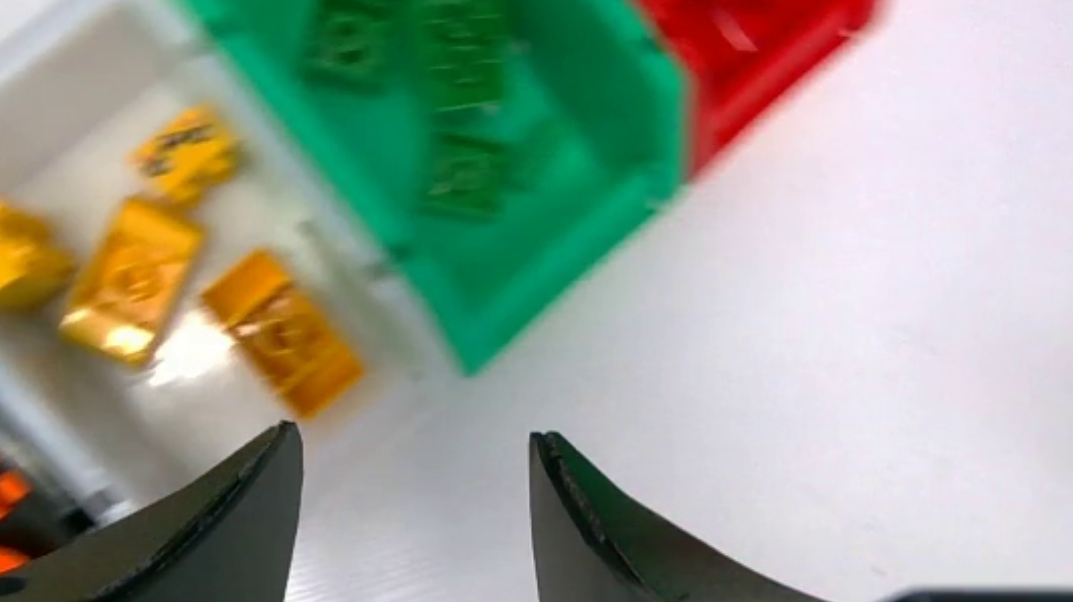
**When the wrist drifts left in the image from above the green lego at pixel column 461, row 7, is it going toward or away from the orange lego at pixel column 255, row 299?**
toward

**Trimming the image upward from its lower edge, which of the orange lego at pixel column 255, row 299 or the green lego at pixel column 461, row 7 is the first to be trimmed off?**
the orange lego

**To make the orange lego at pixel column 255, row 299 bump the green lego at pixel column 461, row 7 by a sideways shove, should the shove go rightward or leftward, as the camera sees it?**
rightward

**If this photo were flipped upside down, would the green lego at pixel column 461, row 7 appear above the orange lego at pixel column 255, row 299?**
no

